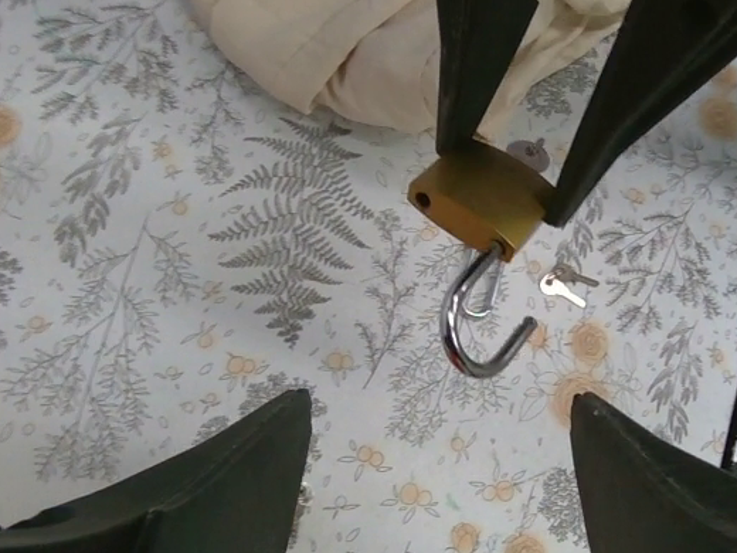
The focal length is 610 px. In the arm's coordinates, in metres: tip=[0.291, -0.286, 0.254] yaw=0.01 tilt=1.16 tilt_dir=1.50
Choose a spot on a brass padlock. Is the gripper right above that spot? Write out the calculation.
Brass padlock: pixel (478, 193)
Going straight down, the gripper lands at: (379, 462)
Gap right in the picture ~ 0.013 m
Gap up in the picture ~ 0.062 m
Picture right, in the arm's axes = (cos(yaw), sin(yaw)) = (cos(0.01), sin(0.01)) = (1.000, 0.010)
Picture up, in the arm's axes = (-sin(yaw), cos(yaw)) = (-0.010, 1.000)
Move = gap right * picture right + gap up * picture up = 0.013 * (1.000, 0.010) + 0.062 * (-0.010, 1.000) = (0.012, 0.062) m
New position = tip + move = (0.291, -0.286) + (0.012, 0.062) = (0.303, -0.224) m
Distance to move = sqrt(0.012**2 + 0.062**2) = 0.063 m
Lined up (within 0.02 m)? 0.063 >= 0.02, so no
